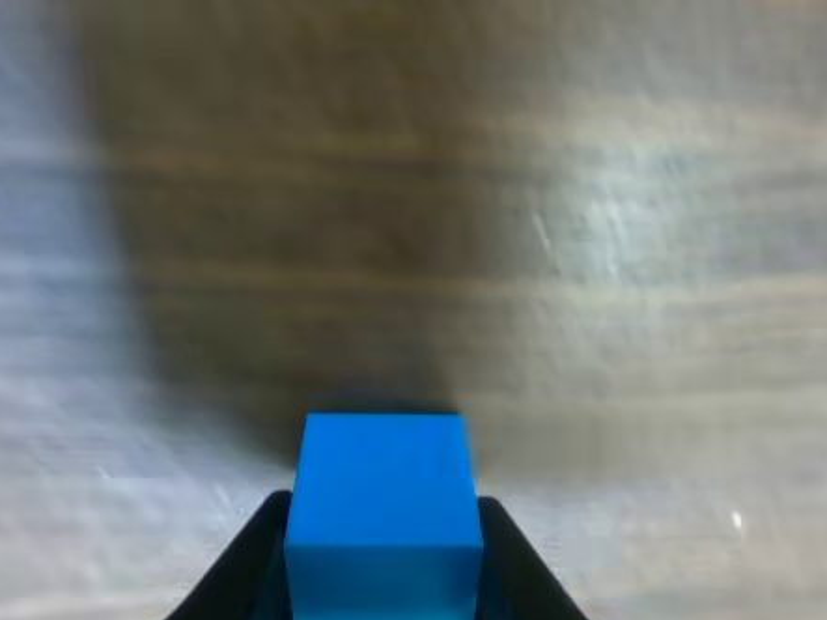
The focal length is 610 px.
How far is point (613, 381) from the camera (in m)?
0.098
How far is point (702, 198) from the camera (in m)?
0.081
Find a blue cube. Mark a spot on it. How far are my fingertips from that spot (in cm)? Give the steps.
Where the fingertips would meet: pixel (381, 530), depth ≈ 9.9 cm
Blue cube: pixel (385, 529), depth ≈ 7.9 cm
Forward = object depth − fingertip depth = 7.9 − 9.9 = -2.0 cm
Right of the fingertips ≈ 0.0 cm
Down from the fingertips ≈ -0.6 cm
Straight-line distance = √(forward² + right² + down²) = √((-2.0)² + 0.0² + (-0.6)²) = 2.1 cm
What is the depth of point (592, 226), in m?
0.083
